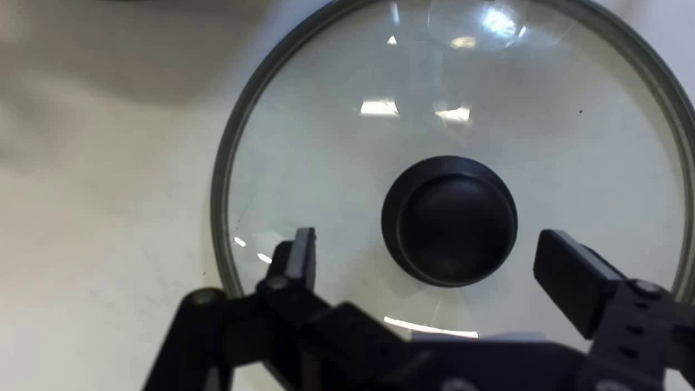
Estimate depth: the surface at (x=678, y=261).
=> 209 mm
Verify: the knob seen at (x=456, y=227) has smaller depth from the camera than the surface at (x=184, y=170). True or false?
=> true
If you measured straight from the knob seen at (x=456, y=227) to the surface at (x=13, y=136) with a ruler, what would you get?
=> 275 mm
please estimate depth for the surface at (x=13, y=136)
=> 257 mm
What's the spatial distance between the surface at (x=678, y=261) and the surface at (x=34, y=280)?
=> 375 mm
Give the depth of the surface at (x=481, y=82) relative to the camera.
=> 216 mm
